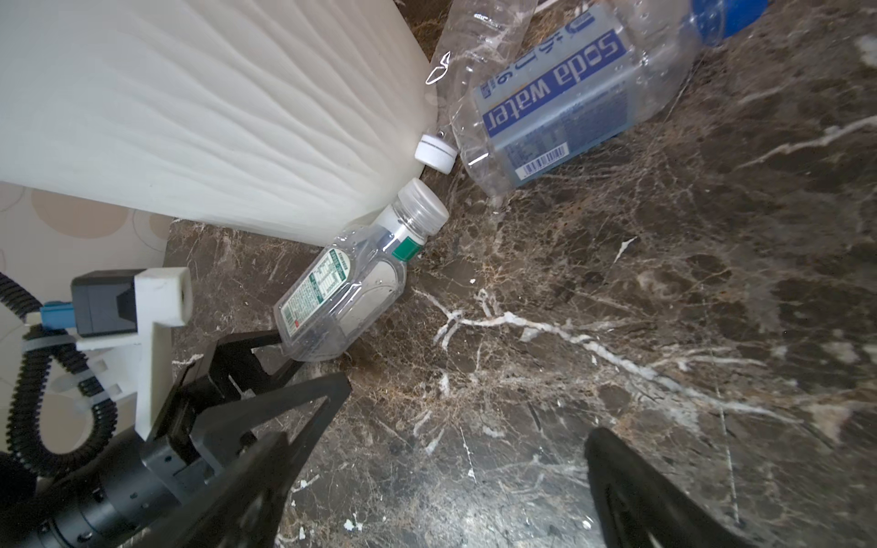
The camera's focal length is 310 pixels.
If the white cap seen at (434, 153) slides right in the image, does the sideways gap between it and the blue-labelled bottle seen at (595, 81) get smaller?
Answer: Yes
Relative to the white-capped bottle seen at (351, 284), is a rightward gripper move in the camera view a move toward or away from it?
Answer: Away from
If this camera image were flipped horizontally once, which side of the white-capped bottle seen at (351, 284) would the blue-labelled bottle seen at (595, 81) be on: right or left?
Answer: Left
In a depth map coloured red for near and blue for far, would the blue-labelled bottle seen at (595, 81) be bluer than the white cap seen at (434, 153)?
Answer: No
